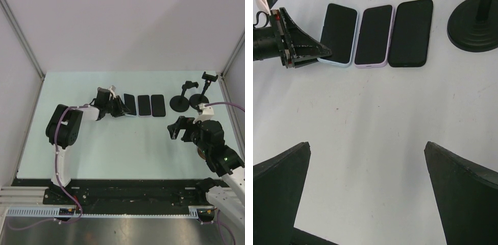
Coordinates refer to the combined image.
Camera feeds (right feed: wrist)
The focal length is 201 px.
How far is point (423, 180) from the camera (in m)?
0.327
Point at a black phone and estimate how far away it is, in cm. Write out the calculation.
Pixel: (409, 31)
Opposite edges: (392, 31), (429, 36)
Size in the image = √((429 - 392)² + (36 - 31)²) = 37 px
Physical size ≈ 7.6 cm
Depth = focal length × physical size / size in the image = 201 × 7.6 / 37 = 41.3 cm
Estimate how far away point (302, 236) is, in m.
0.377
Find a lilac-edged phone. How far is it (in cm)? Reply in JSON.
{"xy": [375, 34], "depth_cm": 42.6}
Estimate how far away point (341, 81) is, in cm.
43.9
